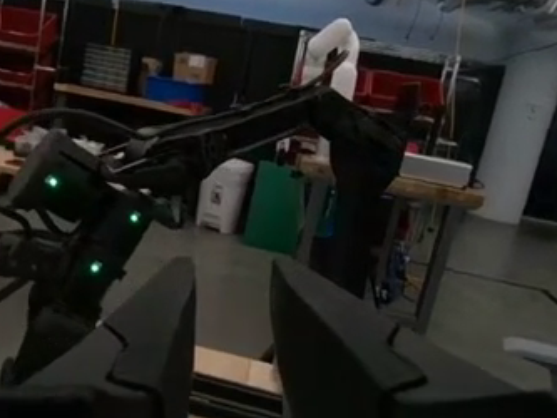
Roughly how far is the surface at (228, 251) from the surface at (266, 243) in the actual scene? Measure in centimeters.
They're about 33.2 cm apart.

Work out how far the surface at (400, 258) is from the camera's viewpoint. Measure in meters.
Somewhere near 3.696 m.

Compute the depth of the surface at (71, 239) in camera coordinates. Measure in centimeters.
Depth: 48.2 cm.

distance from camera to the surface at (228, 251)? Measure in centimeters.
410.7 cm.

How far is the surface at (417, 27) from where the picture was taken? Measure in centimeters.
Maybe 525.1 cm.

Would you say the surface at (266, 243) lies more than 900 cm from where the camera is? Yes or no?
no

